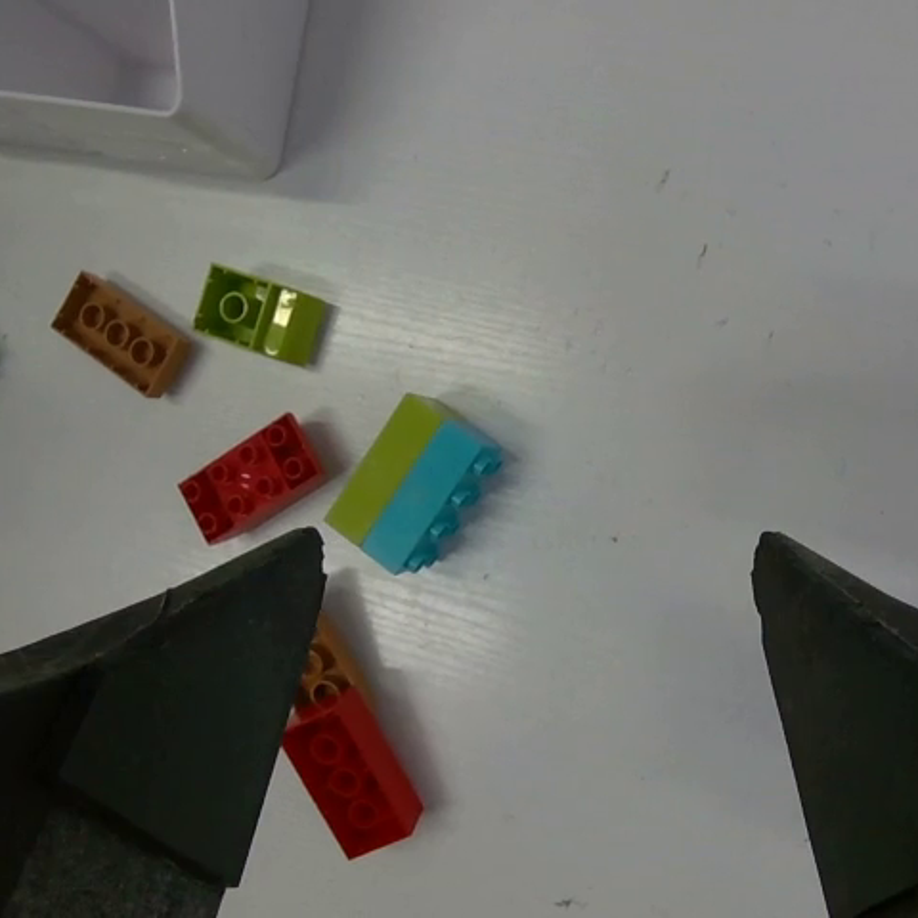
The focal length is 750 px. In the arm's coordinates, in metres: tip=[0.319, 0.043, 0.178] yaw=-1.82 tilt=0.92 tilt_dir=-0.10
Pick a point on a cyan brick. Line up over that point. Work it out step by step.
Cyan brick: pixel (459, 458)
Going straight down, the gripper lands at: (632, 512)
Offset right in the image ~ -0.064 m
Offset up in the image ~ 0.022 m
Image right, in the arm's axes = (cos(yaw), sin(yaw)) = (cos(-1.82), sin(-1.82)) = (-0.247, -0.969)
Image up, in the arm's axes = (-sin(yaw), cos(yaw)) = (0.969, -0.247)
Move = offset right * image right + offset up * image up = -0.064 * (-0.247, -0.969) + 0.022 * (0.969, -0.247) = (0.037, 0.057) m
New position = tip + move = (0.319, 0.043) + (0.037, 0.057) = (0.356, 0.100) m
Length of the move = sqrt(0.037**2 + 0.057**2) = 0.068 m
Lined up before the move (within 0.02 m)? 0.068 >= 0.02, so no
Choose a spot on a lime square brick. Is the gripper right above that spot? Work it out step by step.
Lime square brick: pixel (417, 419)
Going straight down, the gripper lands at: (632, 512)
Offset right in the image ~ -0.082 m
Offset up in the image ~ 0.037 m
Image right, in the arm's axes = (cos(yaw), sin(yaw)) = (cos(-1.82), sin(-1.82)) = (-0.247, -0.969)
Image up, in the arm's axes = (-sin(yaw), cos(yaw)) = (0.969, -0.247)
Move = offset right * image right + offset up * image up = -0.082 * (-0.247, -0.969) + 0.037 * (0.969, -0.247) = (0.056, 0.070) m
New position = tip + move = (0.319, 0.043) + (0.056, 0.070) = (0.375, 0.113) m
Length of the move = sqrt(0.056**2 + 0.070**2) = 0.090 m
Lined up (within 0.02 m)? 0.090 >= 0.02, so no
